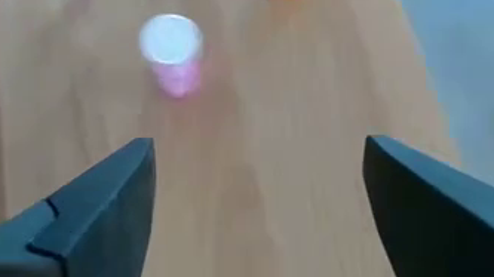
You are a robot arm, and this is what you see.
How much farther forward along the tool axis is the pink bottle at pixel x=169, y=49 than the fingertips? Around 12.9 centimetres forward.
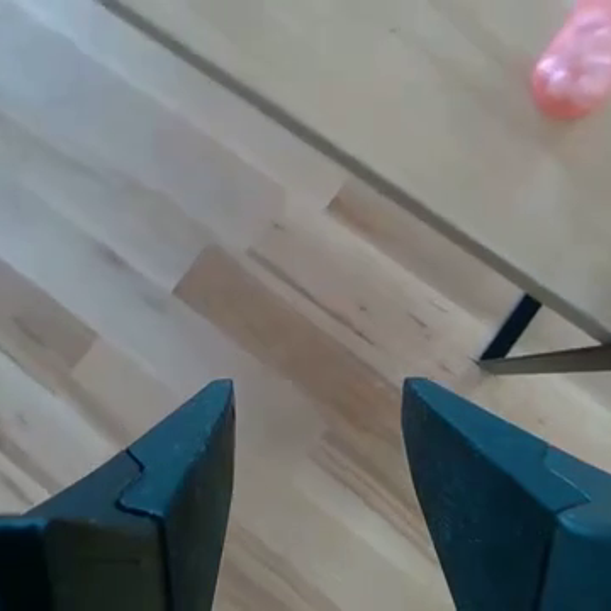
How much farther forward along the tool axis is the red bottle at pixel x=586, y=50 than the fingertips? Around 7.9 centimetres forward.
